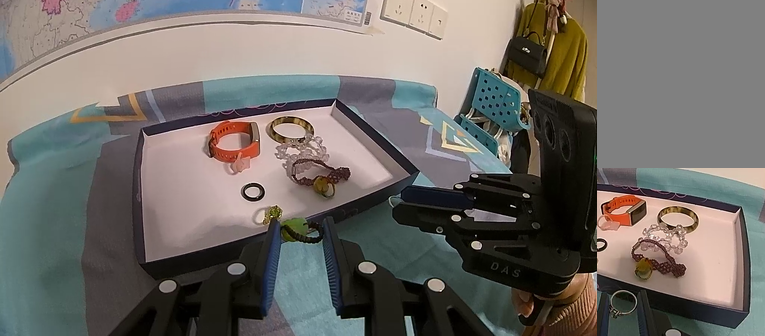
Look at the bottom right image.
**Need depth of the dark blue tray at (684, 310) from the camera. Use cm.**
Approximately 17.4 cm

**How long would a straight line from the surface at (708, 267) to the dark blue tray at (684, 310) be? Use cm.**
Approximately 7.5 cm

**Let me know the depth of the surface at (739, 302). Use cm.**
Approximately 19.2 cm

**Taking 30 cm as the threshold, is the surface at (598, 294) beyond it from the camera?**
No

